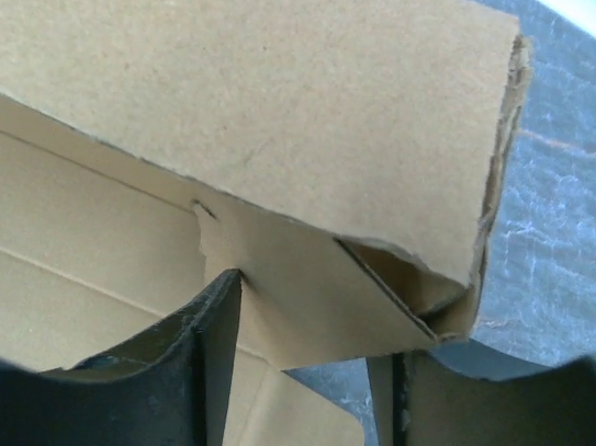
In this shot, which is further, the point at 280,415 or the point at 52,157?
the point at 52,157

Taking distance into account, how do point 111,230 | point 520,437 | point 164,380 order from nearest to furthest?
point 520,437 → point 164,380 → point 111,230

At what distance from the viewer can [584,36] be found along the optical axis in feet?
1.324

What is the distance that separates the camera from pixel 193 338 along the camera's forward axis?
0.296ft

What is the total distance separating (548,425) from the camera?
42mm

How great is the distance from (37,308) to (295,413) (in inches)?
5.51

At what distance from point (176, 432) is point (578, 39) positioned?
482 millimetres

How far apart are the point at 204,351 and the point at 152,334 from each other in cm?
1.2

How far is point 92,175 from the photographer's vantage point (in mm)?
247

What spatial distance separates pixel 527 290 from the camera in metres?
0.281

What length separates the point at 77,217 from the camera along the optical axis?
233 millimetres

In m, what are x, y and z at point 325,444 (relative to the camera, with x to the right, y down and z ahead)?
(0.014, 0.114, 0.218)

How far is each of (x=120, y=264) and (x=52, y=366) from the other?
5.8 centimetres

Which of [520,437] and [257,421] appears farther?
[257,421]

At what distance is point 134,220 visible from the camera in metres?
0.241

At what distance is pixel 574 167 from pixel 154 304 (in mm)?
327

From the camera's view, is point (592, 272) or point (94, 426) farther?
point (592, 272)

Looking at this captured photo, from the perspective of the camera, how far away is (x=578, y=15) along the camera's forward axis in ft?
1.361

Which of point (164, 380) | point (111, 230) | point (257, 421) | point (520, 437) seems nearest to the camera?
point (520, 437)

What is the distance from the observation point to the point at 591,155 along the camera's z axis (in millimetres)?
345

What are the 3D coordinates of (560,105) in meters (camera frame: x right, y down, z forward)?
(0.223, -0.100, 0.359)

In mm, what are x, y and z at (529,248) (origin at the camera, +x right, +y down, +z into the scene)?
(162, 18, 295)

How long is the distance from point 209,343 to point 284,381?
0.138m
